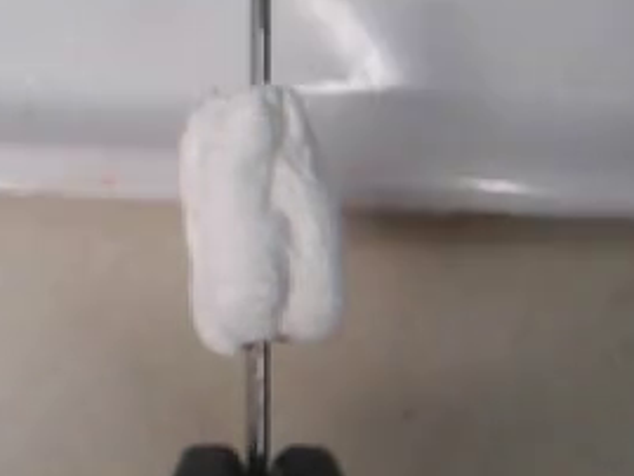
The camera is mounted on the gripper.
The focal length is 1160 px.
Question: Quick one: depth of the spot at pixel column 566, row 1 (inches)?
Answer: 7.3 in

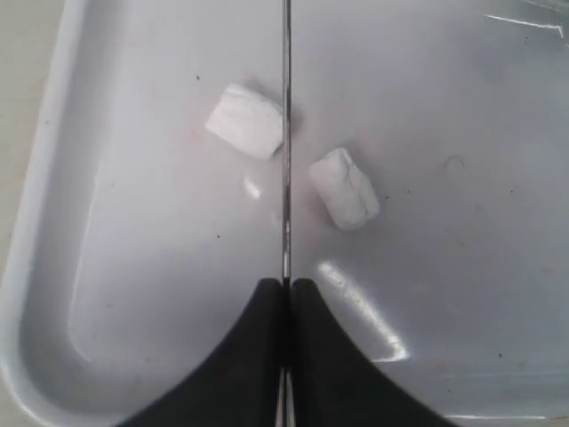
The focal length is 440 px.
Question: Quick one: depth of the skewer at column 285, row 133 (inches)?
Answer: 6.5 in

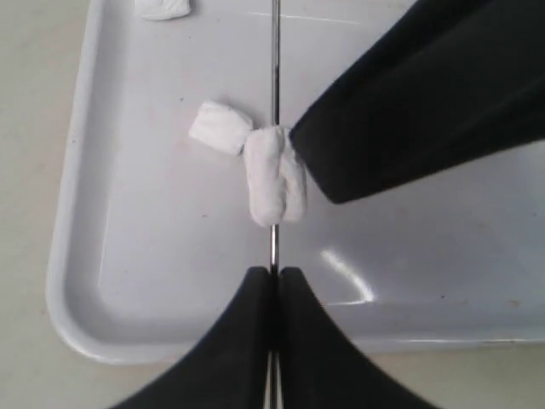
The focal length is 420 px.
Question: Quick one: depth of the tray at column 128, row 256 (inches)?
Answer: 7.0 in

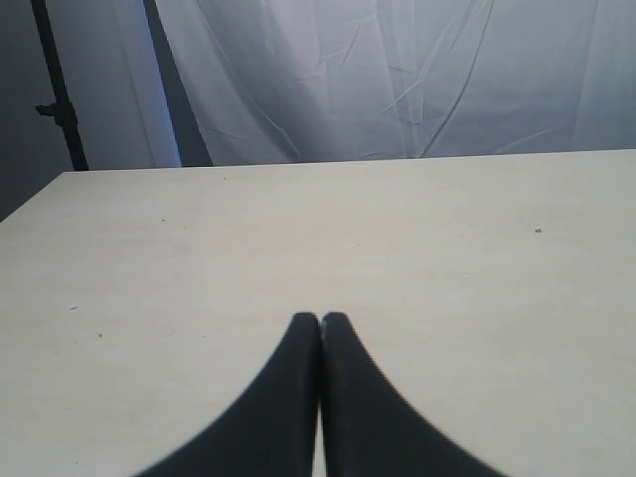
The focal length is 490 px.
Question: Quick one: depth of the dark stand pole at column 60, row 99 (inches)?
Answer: 29.2 in

